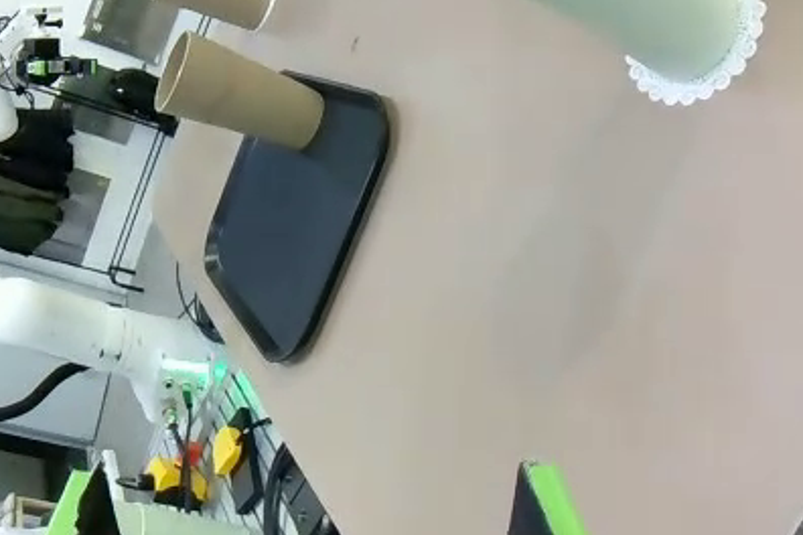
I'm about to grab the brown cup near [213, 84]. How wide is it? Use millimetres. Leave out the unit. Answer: 69
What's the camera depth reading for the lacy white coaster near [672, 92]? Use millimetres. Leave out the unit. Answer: 358
